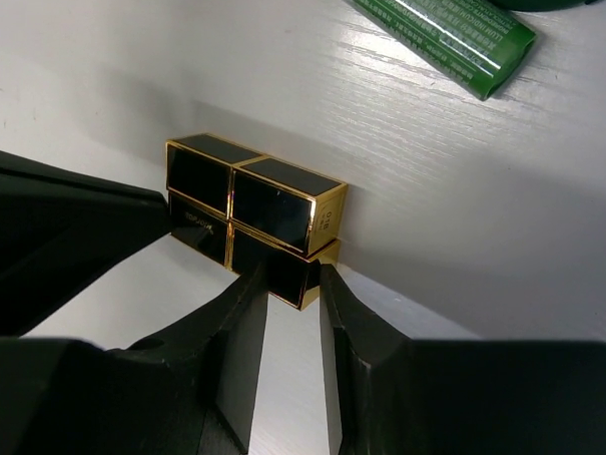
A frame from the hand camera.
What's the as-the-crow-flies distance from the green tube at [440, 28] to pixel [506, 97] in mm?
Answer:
28 mm
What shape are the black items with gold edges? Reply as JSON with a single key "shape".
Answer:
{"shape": "rectangular box"}
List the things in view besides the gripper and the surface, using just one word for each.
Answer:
boxes, tube
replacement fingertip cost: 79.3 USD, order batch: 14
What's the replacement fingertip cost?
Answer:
The replacement fingertip costs 79.3 USD.
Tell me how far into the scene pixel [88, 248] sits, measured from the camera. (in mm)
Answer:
156 mm
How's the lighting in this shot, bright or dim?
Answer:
It's fairly dim, with soft shadows on the surface and the gripper showing up almost black.
